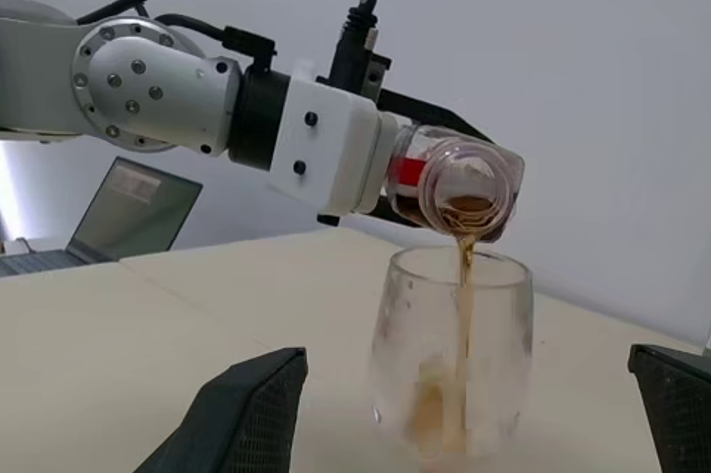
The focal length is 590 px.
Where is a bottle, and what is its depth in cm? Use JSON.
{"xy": [453, 181], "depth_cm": 23.6}
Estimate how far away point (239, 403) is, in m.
0.074
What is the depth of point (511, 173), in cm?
23.8
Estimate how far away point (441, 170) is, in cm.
23.4
